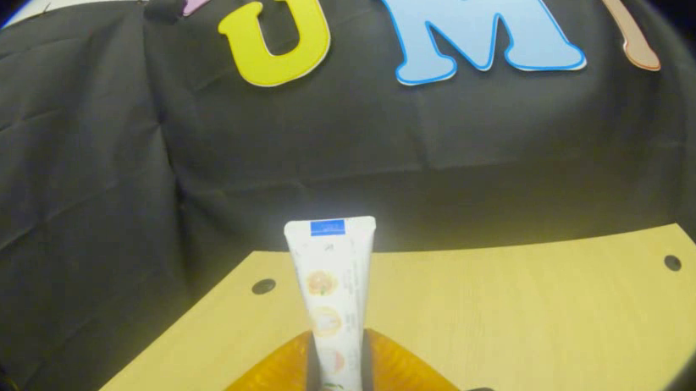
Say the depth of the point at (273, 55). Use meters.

0.559

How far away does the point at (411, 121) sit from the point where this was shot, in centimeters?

49.8

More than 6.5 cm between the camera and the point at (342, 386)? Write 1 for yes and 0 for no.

1

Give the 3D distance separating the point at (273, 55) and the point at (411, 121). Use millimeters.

375

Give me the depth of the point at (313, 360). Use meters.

0.107

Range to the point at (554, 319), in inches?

10.8

